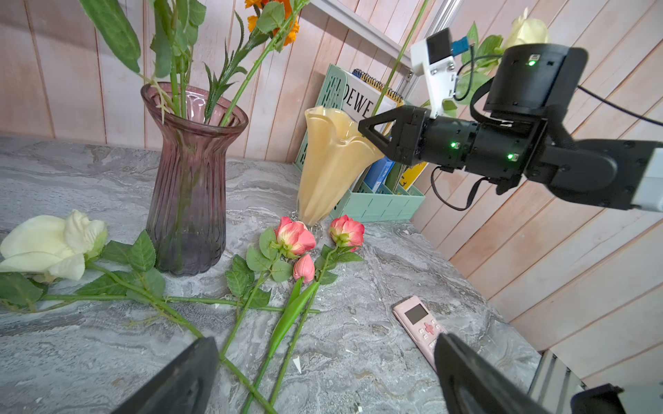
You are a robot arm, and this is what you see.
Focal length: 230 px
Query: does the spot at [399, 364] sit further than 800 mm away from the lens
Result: no
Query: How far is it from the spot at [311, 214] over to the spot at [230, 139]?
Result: ~223 mm
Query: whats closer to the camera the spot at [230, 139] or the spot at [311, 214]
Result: the spot at [230, 139]
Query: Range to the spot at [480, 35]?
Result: ~627 mm
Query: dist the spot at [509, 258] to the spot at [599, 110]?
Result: ~342 mm
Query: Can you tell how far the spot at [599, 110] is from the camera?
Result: ~476 mm
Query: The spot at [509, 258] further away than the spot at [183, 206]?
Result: yes
